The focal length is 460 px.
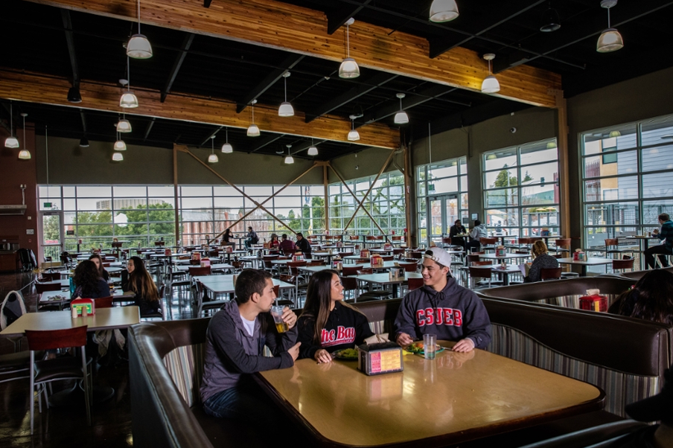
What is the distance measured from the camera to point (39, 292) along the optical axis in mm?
5567

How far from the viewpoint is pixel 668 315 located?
2469 millimetres

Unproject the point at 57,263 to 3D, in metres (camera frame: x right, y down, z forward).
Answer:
(-5.47, 0.78, 8.92)

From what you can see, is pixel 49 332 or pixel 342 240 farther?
pixel 342 240

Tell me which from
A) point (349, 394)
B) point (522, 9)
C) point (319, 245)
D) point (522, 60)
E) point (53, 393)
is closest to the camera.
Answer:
point (349, 394)

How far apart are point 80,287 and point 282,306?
2.76 metres

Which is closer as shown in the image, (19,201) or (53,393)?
(53,393)

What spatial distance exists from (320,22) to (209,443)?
279 inches

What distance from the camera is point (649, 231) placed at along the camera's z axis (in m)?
9.21

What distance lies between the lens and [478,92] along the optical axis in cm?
1087

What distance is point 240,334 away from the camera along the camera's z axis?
96.2 inches

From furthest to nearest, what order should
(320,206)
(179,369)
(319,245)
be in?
(320,206) > (319,245) > (179,369)

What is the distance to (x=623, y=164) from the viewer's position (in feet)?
31.5

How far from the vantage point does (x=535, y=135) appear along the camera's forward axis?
11.1m

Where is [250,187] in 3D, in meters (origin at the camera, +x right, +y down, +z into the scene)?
(-3.47, -1.45, 18.60)

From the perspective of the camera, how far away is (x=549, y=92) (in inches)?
402

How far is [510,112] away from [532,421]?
11239 mm

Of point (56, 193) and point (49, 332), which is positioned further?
point (56, 193)

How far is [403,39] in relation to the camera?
8010 mm

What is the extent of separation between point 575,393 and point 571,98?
1018cm

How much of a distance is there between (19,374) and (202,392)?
2.56m

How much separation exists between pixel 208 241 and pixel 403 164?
817cm

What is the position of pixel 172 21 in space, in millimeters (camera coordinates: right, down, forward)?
(-2167, -2674, 6084)
